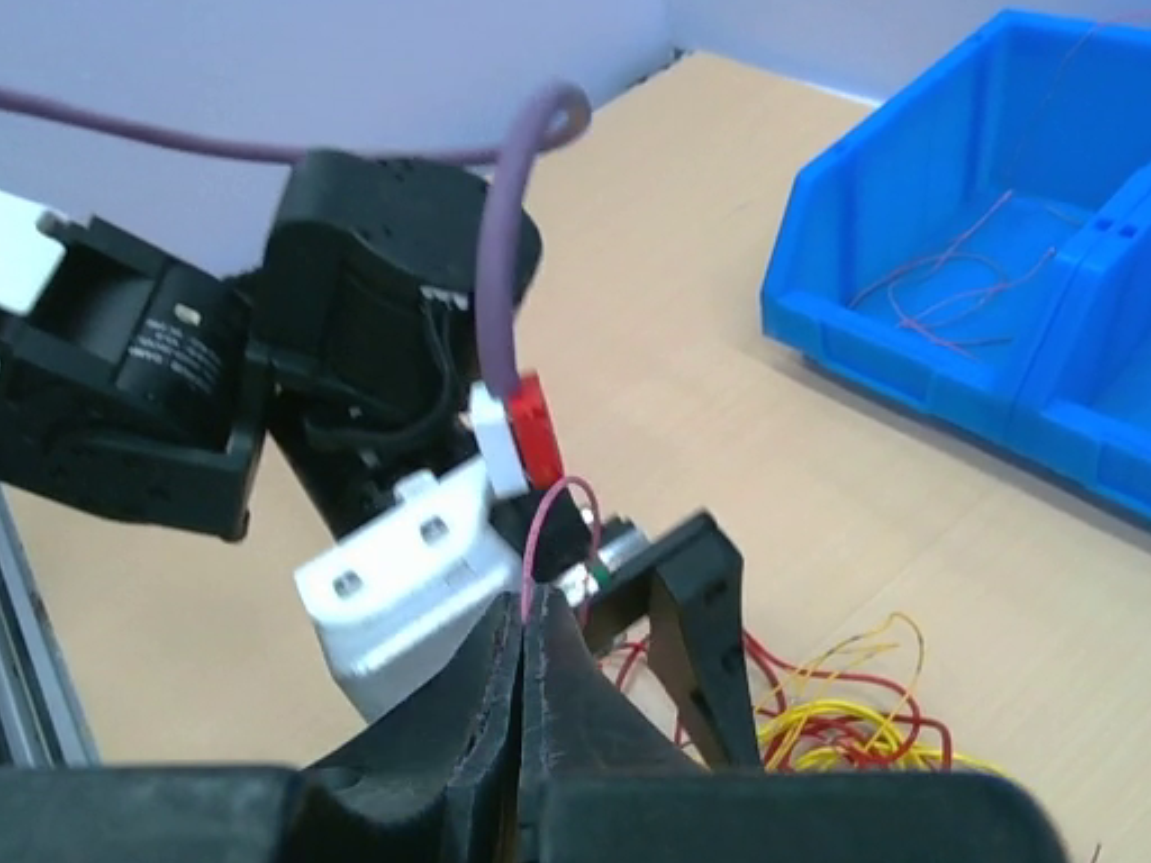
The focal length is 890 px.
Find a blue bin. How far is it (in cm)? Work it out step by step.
Pixel: (1048, 120)
Opposite edges: (852, 378), (1097, 27)
Size in pixels = √((1097 − 852)² + (378 − 27)²) = 428 px
Physical size ≈ 24.7 cm
Distance = focal length × physical size ÷ size in pixels = 890 × 24.7 ÷ 428 = 51.4 cm
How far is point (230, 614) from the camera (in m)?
0.506
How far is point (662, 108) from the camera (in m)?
0.772
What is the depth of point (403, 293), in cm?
22.0
